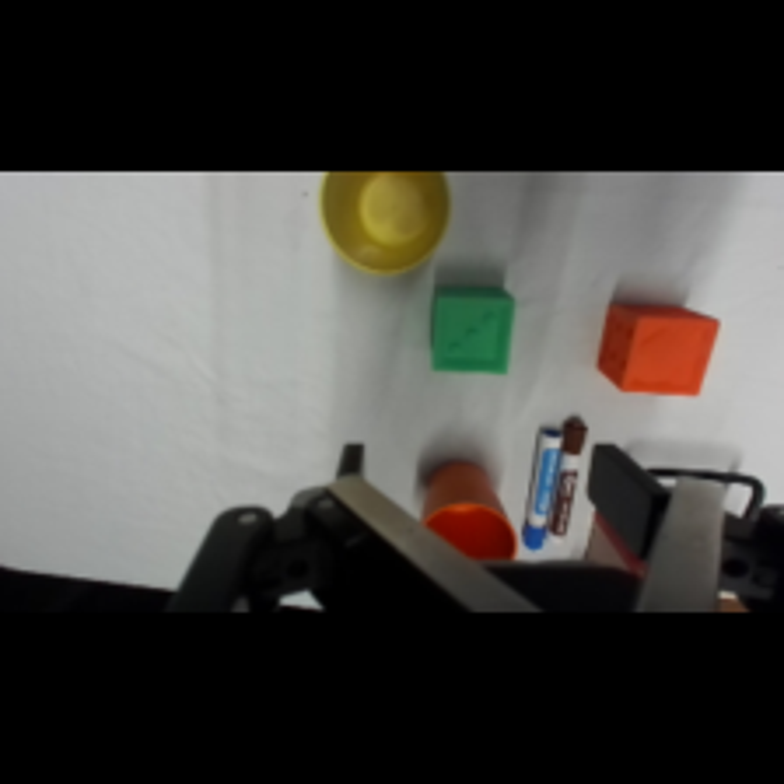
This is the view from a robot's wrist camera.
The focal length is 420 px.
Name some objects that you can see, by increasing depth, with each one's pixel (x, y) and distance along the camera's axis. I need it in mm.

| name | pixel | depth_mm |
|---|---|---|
| red block | [666, 351] | 298 |
| green block | [470, 323] | 303 |
| yellow bowl | [379, 222] | 329 |
| brown marker | [575, 435] | 367 |
| blue marker | [551, 442] | 371 |
| orange cup | [463, 509] | 411 |

